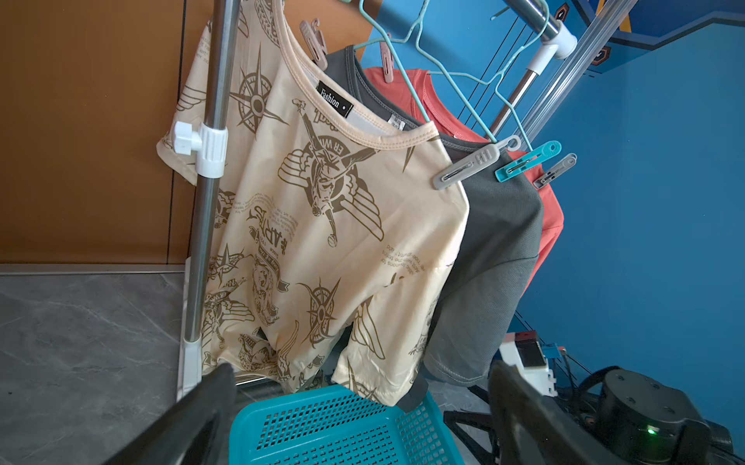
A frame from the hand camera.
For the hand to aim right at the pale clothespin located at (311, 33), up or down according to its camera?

up

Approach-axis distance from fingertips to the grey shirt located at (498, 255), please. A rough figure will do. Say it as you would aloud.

twenty centimetres

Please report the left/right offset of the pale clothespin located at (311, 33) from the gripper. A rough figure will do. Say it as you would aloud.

left by seven centimetres

